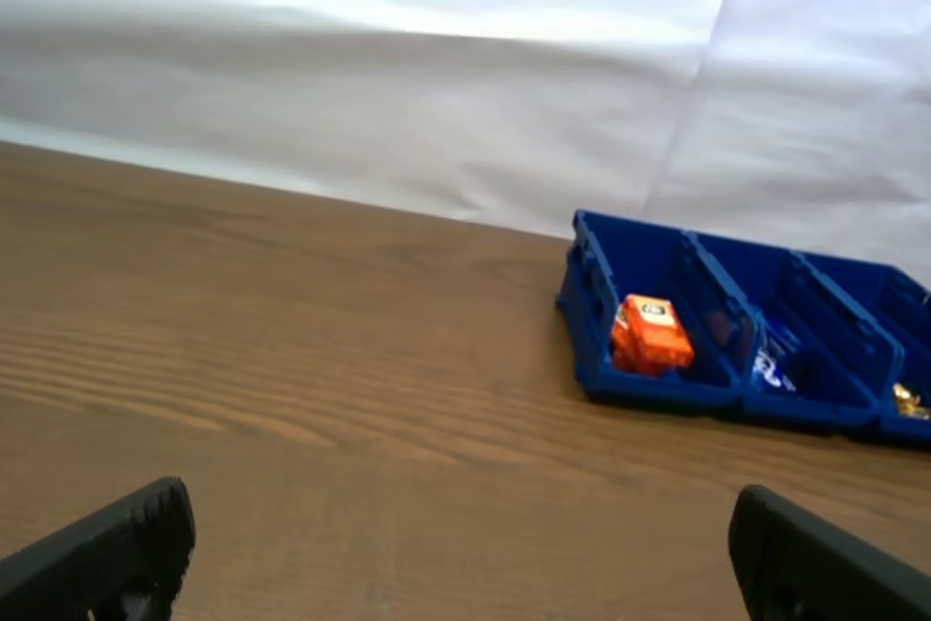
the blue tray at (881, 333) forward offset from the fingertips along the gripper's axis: 11 in
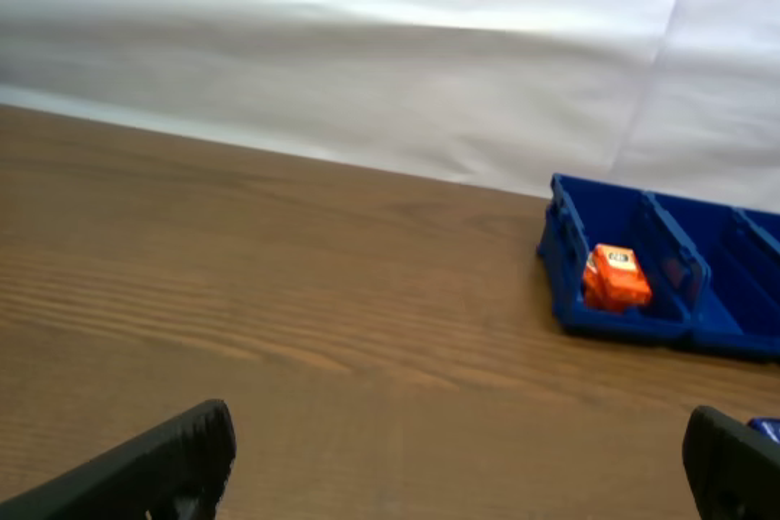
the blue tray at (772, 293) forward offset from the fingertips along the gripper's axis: 12 in
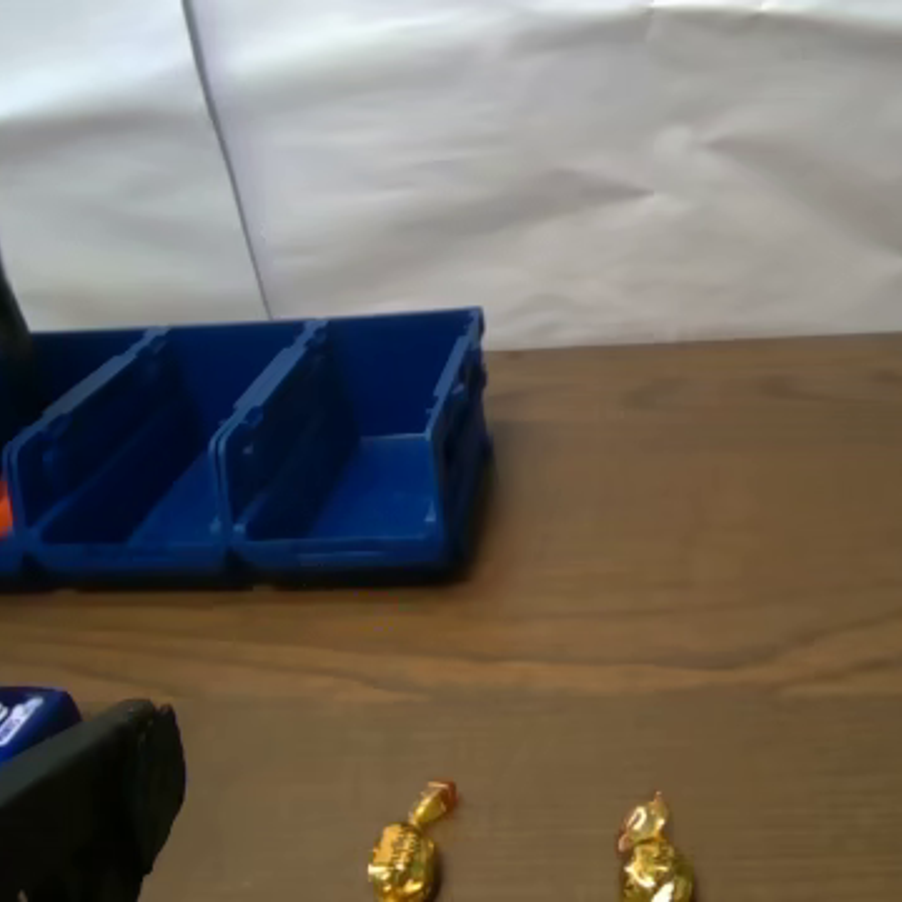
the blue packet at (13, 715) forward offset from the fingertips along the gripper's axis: 5 in
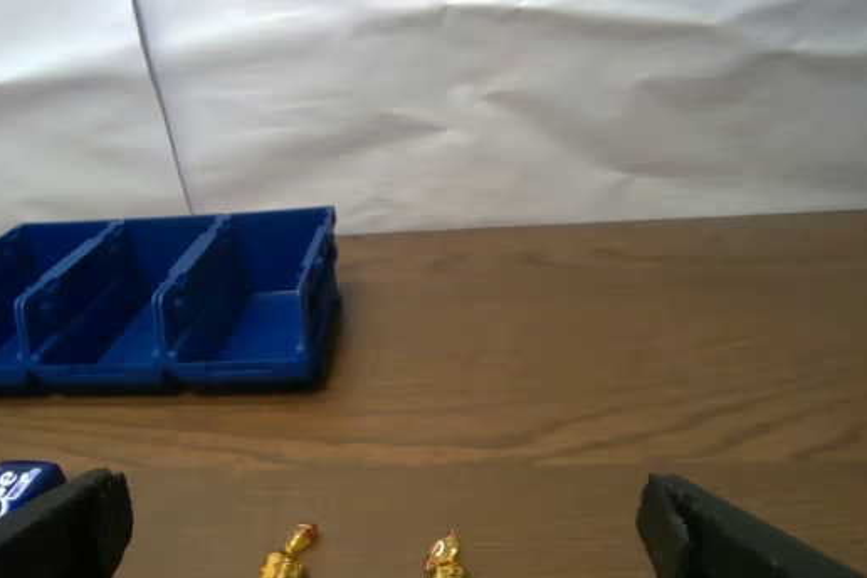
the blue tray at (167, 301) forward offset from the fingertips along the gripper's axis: 10 in
